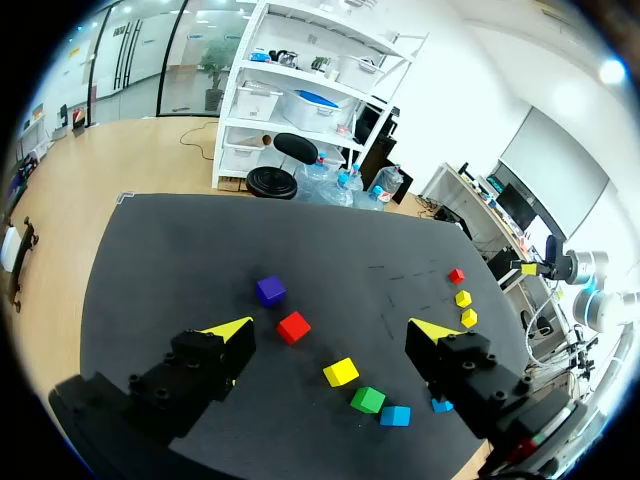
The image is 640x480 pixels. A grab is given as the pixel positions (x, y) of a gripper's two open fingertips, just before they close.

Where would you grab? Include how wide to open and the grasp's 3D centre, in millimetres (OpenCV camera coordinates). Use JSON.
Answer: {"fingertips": [[465, 309], [465, 330]], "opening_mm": 67, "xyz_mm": [337, 187, 420]}

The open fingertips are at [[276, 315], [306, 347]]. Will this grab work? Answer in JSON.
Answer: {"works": true}

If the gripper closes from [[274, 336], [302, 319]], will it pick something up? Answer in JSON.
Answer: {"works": true}

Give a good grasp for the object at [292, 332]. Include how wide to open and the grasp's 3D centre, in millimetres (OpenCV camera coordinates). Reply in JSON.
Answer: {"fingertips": [[279, 316], [304, 345]], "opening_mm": 53, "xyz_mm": [-51, 116, 264]}

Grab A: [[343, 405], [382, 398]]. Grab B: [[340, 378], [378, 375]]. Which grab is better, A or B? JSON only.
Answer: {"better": "A", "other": "misses"}

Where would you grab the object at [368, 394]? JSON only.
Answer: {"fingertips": [[337, 412], [386, 389]]}

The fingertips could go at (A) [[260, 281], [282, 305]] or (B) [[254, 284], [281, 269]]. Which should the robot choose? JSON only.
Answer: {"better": "A", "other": "finger_hits_object"}

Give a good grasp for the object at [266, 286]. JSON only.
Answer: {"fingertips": [[258, 277], [280, 311]]}

